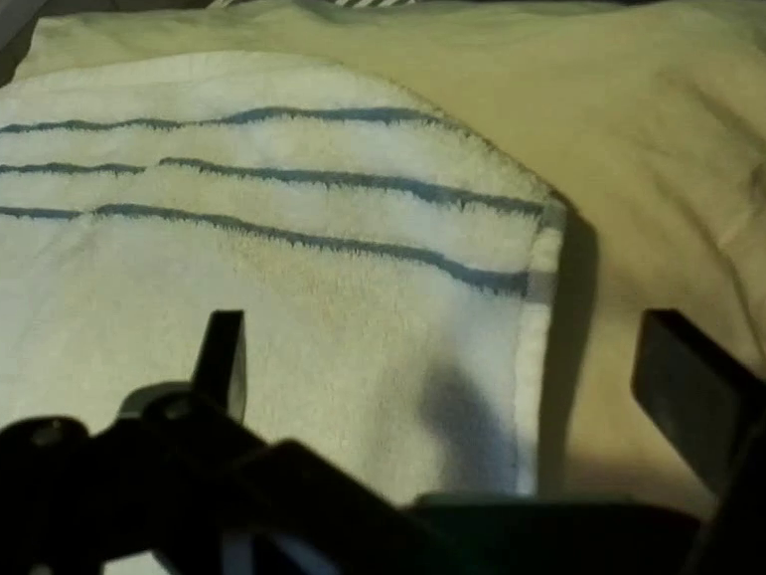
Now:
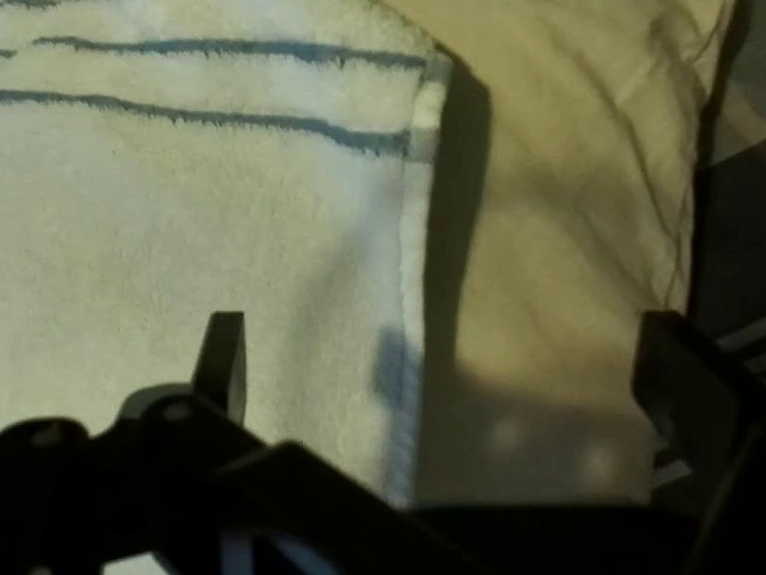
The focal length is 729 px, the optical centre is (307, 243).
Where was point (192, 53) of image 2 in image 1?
[313, 183]
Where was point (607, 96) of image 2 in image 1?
[710, 240]
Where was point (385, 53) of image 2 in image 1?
[504, 198]
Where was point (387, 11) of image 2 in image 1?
[505, 158]
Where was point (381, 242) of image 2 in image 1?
[495, 374]
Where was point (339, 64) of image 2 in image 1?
[459, 206]
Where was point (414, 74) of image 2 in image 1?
[532, 220]
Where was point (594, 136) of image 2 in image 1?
[698, 278]
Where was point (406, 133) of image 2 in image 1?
[525, 275]
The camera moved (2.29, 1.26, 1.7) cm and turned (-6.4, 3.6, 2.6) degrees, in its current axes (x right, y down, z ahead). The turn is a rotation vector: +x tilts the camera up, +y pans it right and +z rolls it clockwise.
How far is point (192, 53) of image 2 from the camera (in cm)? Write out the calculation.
Match in image 1: (313, 183)
Lens distortion: small
Without the rotation = (313, 183) rotated by (6.4, -3.6, -2.6) degrees = (262, 101)
Parallax in x = 262 - 192 = 70 px
Pixels from centre = 262 - 307 = -45 px
Depth = (focal length × move right - pixels from centre × move ahead) / parallax = (729 × 2.29 - (-45) × 1.7) / 70 = (1669.41 - (-76.5)) / 70 = 1745.91 / 70 = 24.9 cm
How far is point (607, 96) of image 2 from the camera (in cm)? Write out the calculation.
Match in image 1: (710, 240)
Lens distortion: small
Without the rotation = (710, 240) rotated by (6.4, -3.6, -2.6) degrees = (653, 143)
Parallax in y = 143 - 96 = 47 px
Pixels from centre = 143 - 243 = -100 px
Depth = (focal length × move down - pixels from centre × move ahead) / parallax = (729 × 1.26 - (-100) × 1.7) / 47 = (918.54 - (-170)) / 47 = 1088.54 / 47 = 23.2 cm
